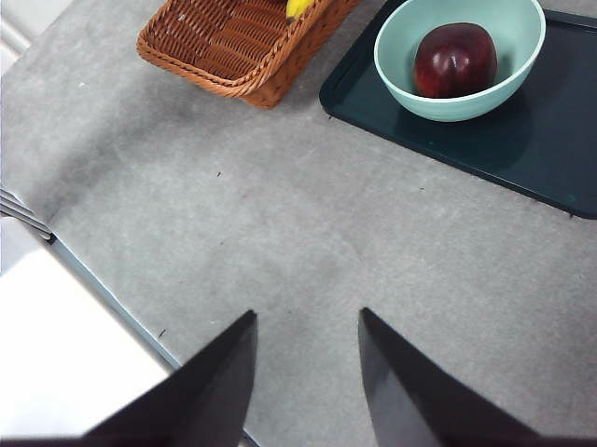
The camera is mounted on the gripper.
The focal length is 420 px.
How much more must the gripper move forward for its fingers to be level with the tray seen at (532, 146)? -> 21.1 cm
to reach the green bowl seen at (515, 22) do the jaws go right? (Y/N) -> Y
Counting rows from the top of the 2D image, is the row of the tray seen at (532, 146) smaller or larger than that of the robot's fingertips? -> smaller
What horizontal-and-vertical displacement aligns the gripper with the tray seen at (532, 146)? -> 16.9 cm right, then 1.0 cm up
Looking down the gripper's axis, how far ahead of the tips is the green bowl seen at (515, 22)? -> 25.3 cm
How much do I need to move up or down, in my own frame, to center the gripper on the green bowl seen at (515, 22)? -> 9.8 cm up
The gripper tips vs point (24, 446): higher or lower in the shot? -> higher
